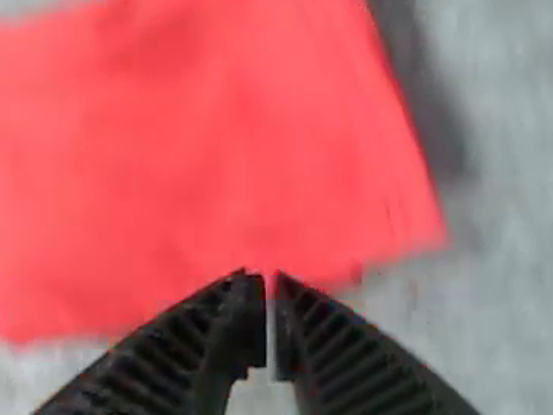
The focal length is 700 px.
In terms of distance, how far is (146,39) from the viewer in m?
0.236

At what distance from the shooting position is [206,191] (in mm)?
243

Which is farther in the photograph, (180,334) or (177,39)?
(177,39)

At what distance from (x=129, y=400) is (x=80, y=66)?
0.549 ft

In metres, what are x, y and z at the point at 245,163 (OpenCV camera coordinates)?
(-0.011, -0.015, 0.241)

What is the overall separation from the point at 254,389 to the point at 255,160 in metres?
0.108

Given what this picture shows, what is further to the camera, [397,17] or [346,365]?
[397,17]

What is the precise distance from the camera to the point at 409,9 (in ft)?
0.825

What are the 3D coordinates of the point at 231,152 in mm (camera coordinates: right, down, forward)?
(-16, -19, 241)

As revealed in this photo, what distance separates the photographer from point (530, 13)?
24.1 centimetres

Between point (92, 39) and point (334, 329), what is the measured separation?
0.527ft

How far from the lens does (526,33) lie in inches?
9.57

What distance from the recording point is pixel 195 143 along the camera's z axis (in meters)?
0.242

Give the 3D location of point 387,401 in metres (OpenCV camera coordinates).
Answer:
(0.015, 0.026, 0.096)

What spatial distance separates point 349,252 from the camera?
23.9 centimetres

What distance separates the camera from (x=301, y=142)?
238 mm

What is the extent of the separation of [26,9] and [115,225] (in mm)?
110

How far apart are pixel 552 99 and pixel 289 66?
3.74 inches

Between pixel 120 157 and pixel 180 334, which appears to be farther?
pixel 120 157

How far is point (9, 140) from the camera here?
0.803 feet

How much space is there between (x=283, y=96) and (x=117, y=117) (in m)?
0.058
